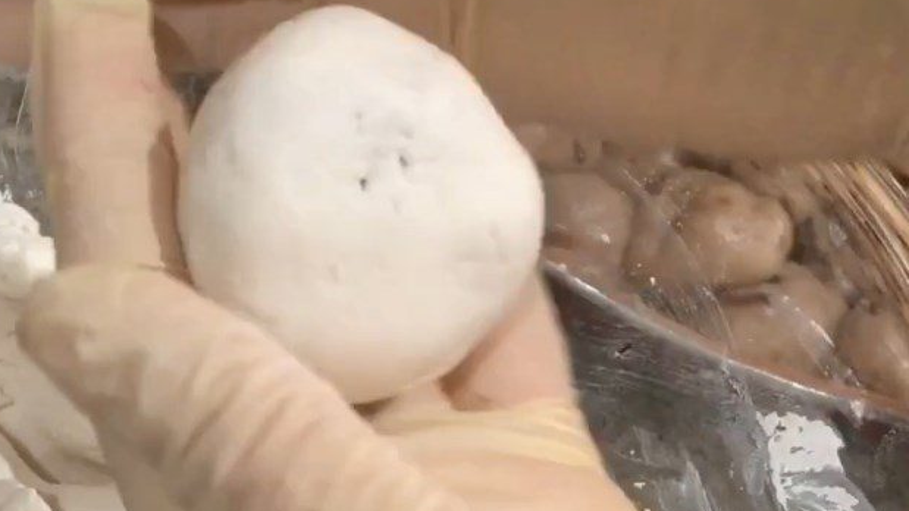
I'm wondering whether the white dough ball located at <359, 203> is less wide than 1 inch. no
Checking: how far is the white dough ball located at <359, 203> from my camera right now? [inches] The image puts the white dough ball located at <359, 203> at a depth of 10.2 inches.
